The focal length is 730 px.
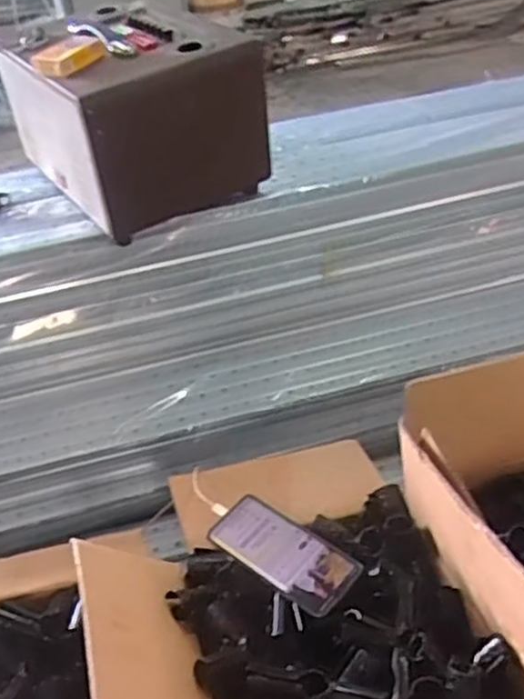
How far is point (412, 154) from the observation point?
1236 millimetres

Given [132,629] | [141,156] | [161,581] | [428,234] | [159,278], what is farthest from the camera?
[428,234]

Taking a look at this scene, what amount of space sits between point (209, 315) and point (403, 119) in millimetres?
520

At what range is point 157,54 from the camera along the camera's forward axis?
39.14 inches

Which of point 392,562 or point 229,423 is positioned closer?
point 392,562

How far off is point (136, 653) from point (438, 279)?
0.869 m

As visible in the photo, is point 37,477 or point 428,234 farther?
point 428,234

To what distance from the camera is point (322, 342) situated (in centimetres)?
122.9

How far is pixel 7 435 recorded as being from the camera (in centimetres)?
108.1

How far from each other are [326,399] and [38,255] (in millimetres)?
487

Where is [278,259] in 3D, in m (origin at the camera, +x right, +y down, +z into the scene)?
(0.025, -0.142, 1.183)

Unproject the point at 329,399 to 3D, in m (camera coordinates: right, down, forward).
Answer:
(0.105, 0.080, 1.150)

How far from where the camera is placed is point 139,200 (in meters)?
1.048

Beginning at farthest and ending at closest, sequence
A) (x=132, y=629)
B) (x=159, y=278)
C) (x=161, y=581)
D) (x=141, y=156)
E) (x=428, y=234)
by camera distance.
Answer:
(x=428, y=234), (x=159, y=278), (x=141, y=156), (x=161, y=581), (x=132, y=629)

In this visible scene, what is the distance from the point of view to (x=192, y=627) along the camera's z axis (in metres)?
0.735

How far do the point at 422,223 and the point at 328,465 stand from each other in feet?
1.650

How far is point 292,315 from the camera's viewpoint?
1239mm

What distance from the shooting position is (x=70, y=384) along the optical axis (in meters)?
1.152

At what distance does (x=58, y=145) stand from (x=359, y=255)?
0.508 m

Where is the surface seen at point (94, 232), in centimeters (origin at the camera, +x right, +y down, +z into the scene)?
(-24.5, -17.0, 106.1)

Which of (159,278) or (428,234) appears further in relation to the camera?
(428,234)

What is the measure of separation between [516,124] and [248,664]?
1013mm

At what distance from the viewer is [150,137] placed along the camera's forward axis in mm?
997
